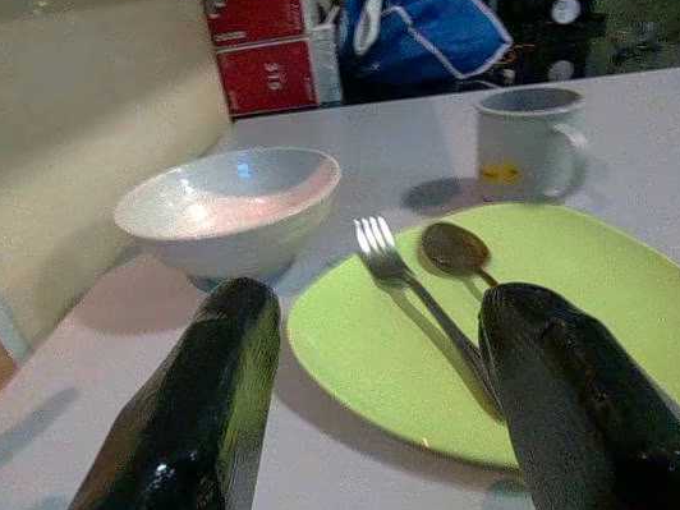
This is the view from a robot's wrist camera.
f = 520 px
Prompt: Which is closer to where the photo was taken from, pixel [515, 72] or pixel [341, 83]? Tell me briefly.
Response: That would be pixel [341, 83].

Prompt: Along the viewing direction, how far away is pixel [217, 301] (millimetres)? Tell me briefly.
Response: Somewhere near 87 millimetres.

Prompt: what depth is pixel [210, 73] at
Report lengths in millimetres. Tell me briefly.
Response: Roughly 787 millimetres from the viewpoint.

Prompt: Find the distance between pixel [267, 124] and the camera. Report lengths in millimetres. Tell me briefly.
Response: Depth: 761 millimetres.

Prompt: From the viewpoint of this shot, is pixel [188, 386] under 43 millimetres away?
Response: No.

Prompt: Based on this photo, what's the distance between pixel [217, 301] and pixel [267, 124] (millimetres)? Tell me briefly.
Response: Around 709 millimetres.

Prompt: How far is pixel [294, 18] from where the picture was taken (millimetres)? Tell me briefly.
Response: 792 millimetres or so.

